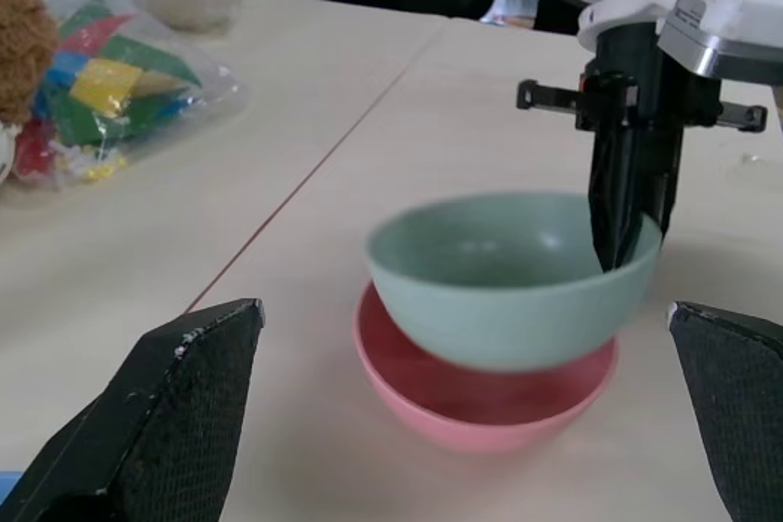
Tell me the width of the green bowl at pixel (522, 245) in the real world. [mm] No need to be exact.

Roughly 107 mm.

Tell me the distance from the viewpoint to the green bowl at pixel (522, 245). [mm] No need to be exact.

I'd say 293 mm.

